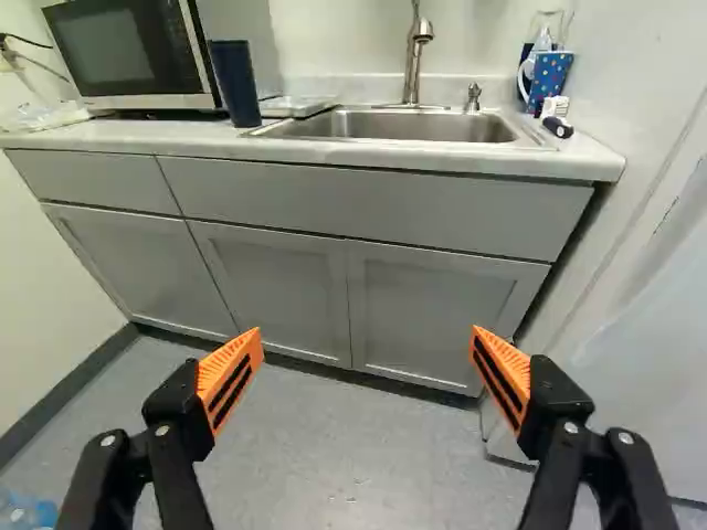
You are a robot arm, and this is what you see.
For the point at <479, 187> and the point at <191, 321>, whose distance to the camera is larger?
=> point at <191, 321>
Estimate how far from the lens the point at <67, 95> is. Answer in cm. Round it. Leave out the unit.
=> 84
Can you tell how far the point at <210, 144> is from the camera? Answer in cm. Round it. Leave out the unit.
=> 56
